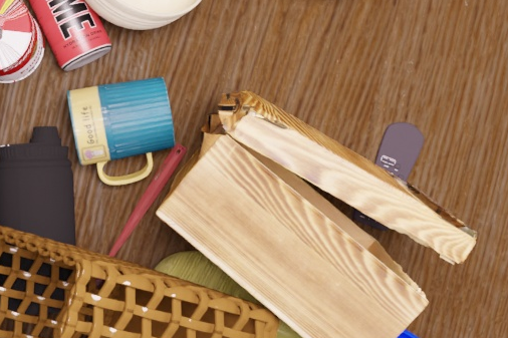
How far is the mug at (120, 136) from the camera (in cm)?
100.9
